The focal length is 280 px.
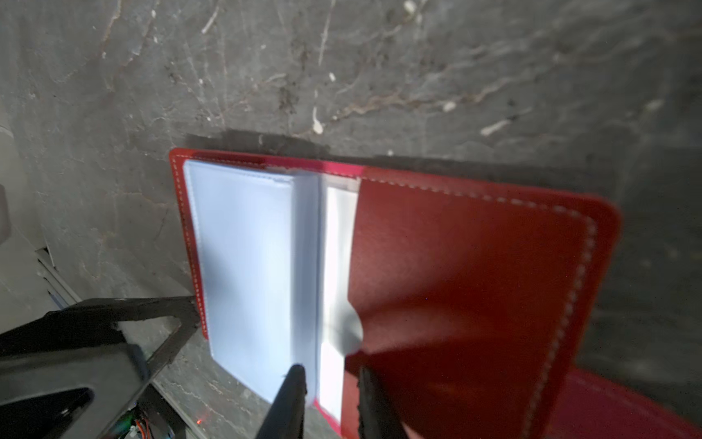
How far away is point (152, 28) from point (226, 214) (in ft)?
0.324

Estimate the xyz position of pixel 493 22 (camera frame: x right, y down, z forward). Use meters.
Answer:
(0.032, -0.042, 0.064)

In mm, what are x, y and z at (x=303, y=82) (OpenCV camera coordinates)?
(-16, -43, 92)

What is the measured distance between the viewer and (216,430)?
205 mm

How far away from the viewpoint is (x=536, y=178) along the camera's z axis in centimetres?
6.8

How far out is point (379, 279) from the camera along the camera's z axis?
3.39 inches

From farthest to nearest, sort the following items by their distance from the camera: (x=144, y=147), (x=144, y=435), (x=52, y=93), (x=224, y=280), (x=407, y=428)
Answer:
(x=144, y=435), (x=52, y=93), (x=144, y=147), (x=224, y=280), (x=407, y=428)

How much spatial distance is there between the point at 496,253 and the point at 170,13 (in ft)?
0.505

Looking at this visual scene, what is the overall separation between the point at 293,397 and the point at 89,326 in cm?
15.4

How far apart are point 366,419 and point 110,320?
0.538 feet

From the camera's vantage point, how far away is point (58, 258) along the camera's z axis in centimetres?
34.2

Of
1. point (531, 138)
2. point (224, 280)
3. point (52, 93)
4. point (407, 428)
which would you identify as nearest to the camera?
point (531, 138)

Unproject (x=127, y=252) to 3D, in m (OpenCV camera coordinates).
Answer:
(-0.180, 0.024, 0.209)

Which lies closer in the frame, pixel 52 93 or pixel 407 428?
pixel 407 428

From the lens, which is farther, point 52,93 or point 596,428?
point 52,93

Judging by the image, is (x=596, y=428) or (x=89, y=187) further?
(x=89, y=187)

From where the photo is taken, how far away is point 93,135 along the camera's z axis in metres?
0.188

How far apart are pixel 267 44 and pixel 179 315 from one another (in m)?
0.147

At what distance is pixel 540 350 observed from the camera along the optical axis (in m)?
0.067

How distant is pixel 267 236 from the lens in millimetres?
92

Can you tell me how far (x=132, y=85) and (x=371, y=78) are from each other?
14.7 cm

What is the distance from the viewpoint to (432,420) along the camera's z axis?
85 millimetres

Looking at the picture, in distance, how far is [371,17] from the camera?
77 mm
